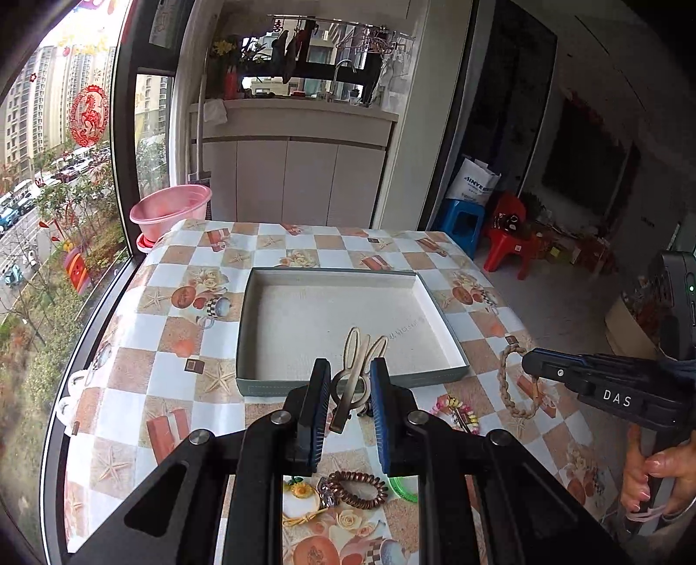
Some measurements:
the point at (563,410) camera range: 31 centimetres
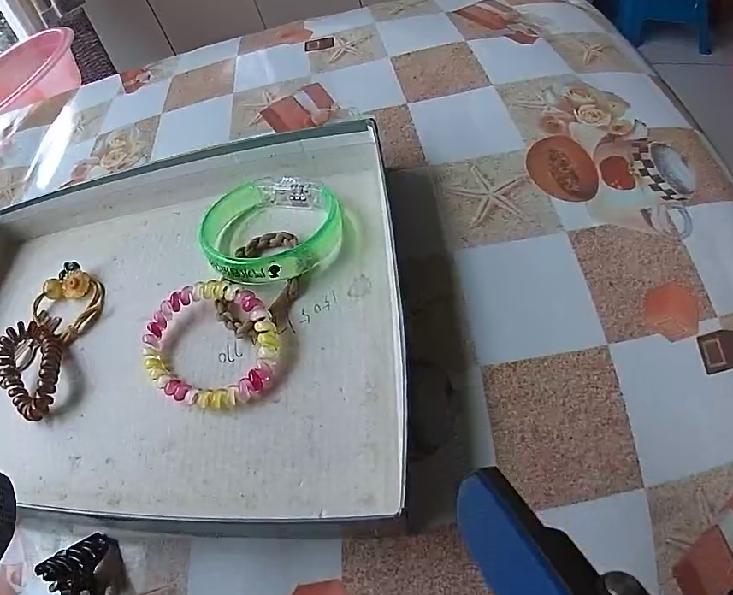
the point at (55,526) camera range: 20 centimetres
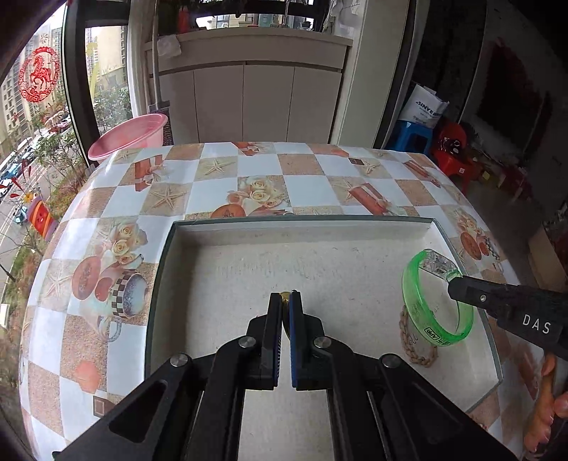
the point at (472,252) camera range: 24 centimetres
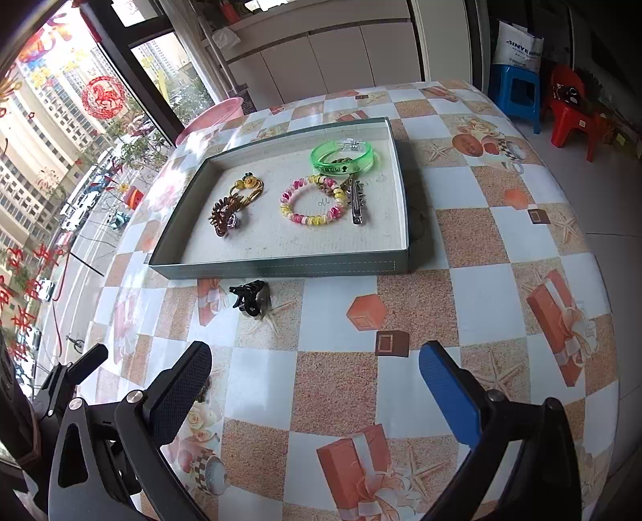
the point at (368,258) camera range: 18 centimetres
